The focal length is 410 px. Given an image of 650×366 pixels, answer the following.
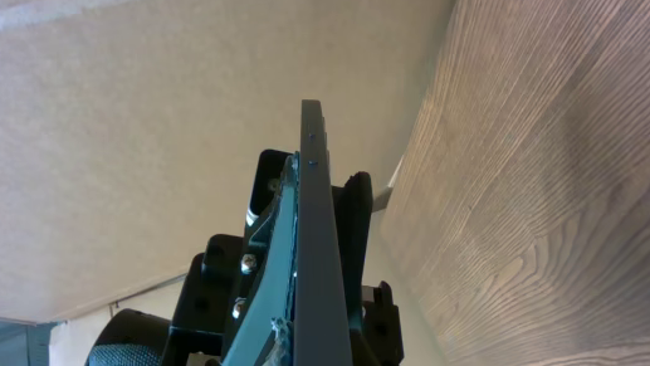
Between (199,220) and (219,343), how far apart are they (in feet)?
1.70

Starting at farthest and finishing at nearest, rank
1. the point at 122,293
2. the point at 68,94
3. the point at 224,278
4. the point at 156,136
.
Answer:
1. the point at 122,293
2. the point at 156,136
3. the point at 68,94
4. the point at 224,278

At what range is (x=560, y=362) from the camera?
1.552 feet

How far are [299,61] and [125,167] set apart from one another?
9.34 inches

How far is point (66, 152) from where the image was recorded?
0.42m

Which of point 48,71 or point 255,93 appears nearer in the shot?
point 48,71

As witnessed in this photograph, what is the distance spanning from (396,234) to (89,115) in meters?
0.60

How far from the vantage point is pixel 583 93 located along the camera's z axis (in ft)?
1.07

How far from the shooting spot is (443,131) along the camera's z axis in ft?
1.76

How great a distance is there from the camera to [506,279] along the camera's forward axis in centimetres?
52.1

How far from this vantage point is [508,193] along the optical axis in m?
0.46

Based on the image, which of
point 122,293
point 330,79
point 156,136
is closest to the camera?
point 156,136

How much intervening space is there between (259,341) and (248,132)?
41.0cm

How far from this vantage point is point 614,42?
0.948ft

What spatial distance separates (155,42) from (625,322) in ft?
1.61

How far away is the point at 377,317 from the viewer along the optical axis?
193mm

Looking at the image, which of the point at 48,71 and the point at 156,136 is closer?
the point at 48,71

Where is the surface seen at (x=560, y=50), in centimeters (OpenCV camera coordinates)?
(19.3, -10.9, 33.3)

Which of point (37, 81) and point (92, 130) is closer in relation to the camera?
point (37, 81)

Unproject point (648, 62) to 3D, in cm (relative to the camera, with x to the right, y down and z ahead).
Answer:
(22.0, -8.2, 27.3)

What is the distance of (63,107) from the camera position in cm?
37.6

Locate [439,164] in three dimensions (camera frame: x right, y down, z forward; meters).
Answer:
(0.162, -0.026, 0.577)

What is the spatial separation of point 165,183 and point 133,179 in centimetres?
4.1
